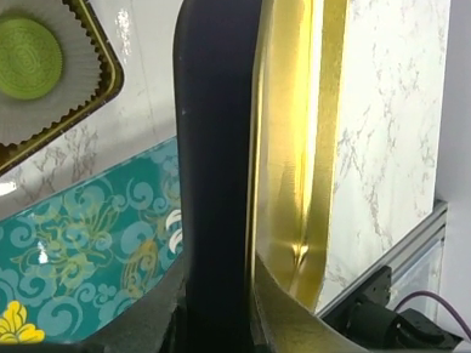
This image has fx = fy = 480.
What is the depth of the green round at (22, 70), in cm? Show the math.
True span ≈ 4.5 cm
Endpoints: (22, 17), (22, 100)
Span in pixels = 100 - 17 = 83 px
Distance from the camera = focal length * true span / span in pixels = 480 * 4.5 / 83 = 26.0 cm
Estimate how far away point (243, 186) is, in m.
0.093
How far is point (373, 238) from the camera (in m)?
0.662
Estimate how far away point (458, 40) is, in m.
0.701
